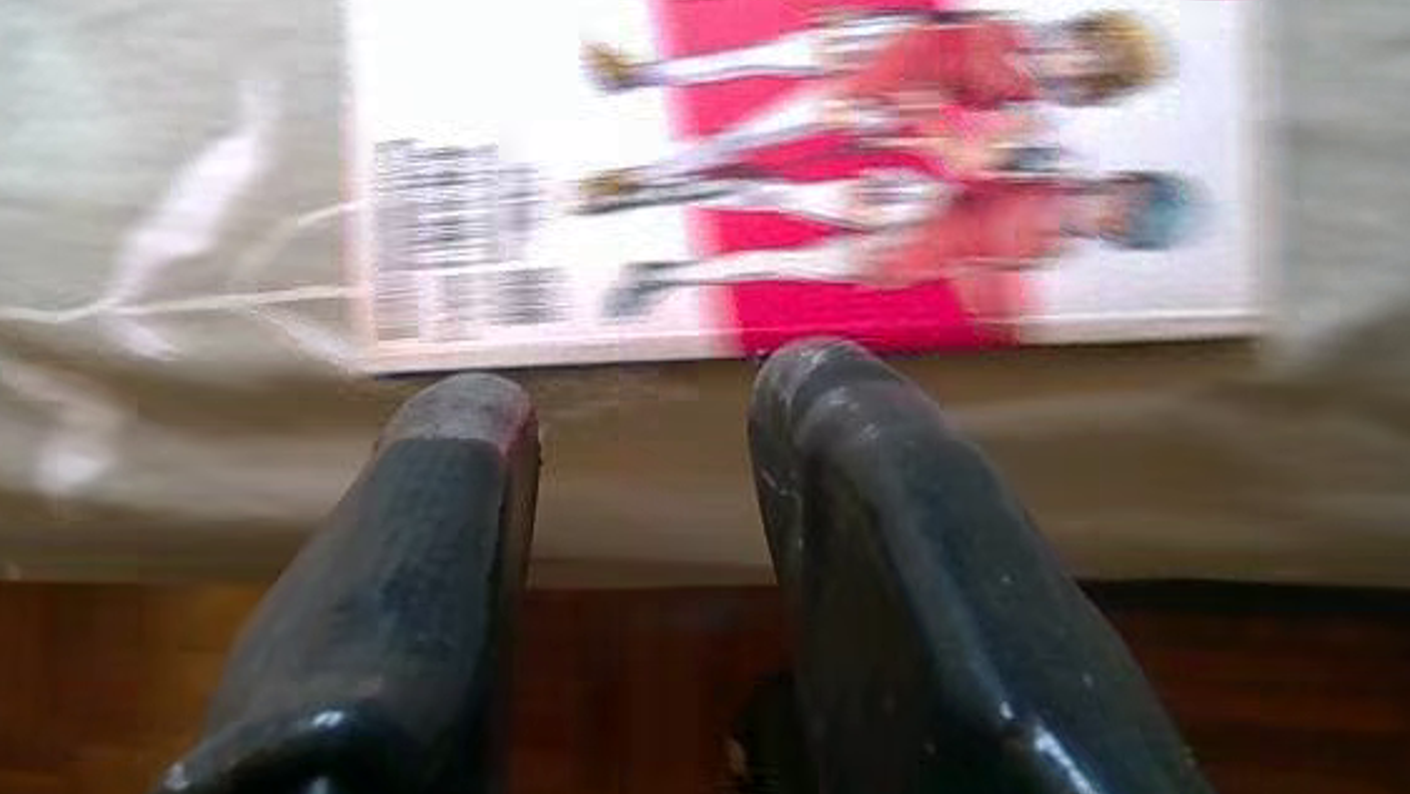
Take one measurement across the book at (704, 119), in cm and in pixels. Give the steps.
Physical size ≈ 21.5 cm
Edges: (350, 125), (1254, 111)
Size in pixels = √((1254 − 350)² + (125 − 111)²) = 904 px
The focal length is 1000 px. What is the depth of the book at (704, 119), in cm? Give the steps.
Depth = focal length × physical size / size in pixels = 1000 × 21.5 / 904 = 23.8 cm
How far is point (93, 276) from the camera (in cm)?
27.2
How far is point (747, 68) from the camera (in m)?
0.237
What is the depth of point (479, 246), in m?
0.248
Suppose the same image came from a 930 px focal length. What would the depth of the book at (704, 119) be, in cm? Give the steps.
Depth = focal length × physical size / size in pixels = 930 × 21.5 / 904 = 22.1 cm
